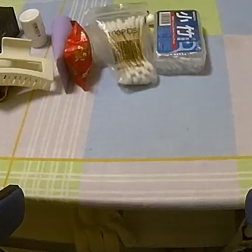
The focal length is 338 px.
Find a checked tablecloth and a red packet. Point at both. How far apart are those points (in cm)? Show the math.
Checked tablecloth: pixel (159, 120), depth ≈ 34.2 cm
Red packet: pixel (78, 55), depth ≈ 35.1 cm
Gap across the image ≈ 10.9 cm
Depth gap = 35.1 - 34.2 = 0.9 cm
Total distance = √(gap across the image² + depth gap²) = √(10.9² + 0.9²) = 10.9 cm
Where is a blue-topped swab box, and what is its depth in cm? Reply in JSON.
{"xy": [181, 44], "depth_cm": 36.3}
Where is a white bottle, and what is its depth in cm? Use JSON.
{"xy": [35, 27], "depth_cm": 40.2}
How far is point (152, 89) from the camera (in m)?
0.369
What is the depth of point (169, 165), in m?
0.312
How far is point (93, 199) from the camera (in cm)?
29.7
